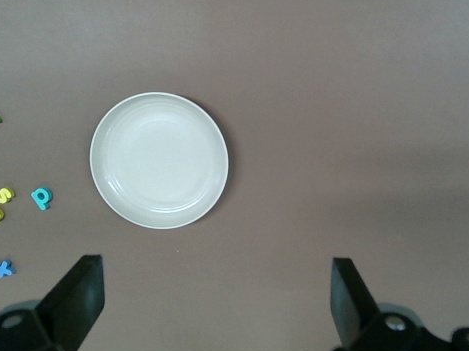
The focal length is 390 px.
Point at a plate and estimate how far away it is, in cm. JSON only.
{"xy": [158, 148], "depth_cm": 56.4}
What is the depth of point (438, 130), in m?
0.545
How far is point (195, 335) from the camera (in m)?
0.610
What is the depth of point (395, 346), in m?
0.095
